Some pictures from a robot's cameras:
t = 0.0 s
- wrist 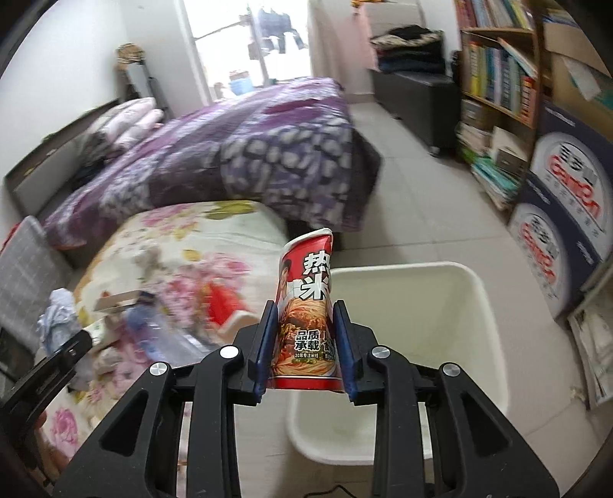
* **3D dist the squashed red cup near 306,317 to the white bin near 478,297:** 0.249 m
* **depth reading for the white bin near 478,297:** 0.230 m
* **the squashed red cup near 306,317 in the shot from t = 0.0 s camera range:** 0.101 m
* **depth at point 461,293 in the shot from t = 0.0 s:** 0.266 m
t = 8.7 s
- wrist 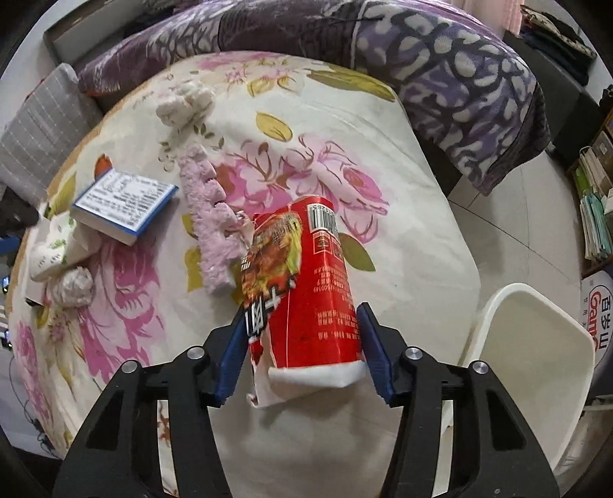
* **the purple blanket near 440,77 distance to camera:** 0.208 m
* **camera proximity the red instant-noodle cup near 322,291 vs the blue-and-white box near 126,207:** the red instant-noodle cup
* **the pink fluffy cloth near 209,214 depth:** 0.145 m
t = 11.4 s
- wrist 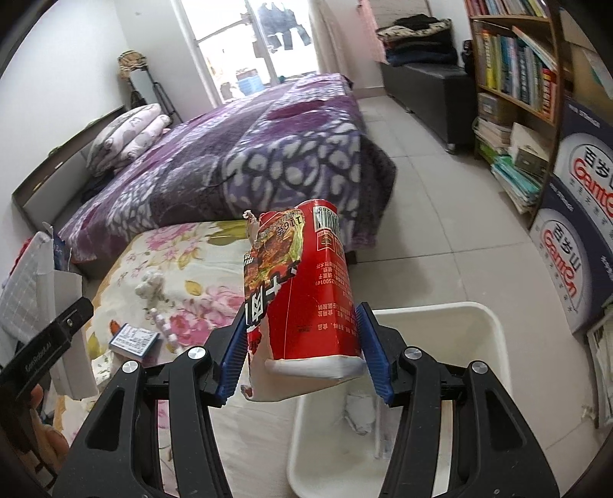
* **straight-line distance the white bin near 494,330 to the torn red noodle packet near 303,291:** 0.246 m
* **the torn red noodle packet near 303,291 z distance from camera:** 0.093 m
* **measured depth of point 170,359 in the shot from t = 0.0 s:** 0.244 m
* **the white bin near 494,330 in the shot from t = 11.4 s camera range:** 0.191 m
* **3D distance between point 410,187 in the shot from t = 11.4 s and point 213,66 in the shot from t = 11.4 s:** 2.509 m
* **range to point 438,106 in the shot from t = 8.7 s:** 0.239 m
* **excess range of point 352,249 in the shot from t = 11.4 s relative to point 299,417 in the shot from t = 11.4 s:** 0.279 m
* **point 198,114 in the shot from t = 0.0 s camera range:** 1.329 m
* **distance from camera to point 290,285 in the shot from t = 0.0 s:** 0.114 m
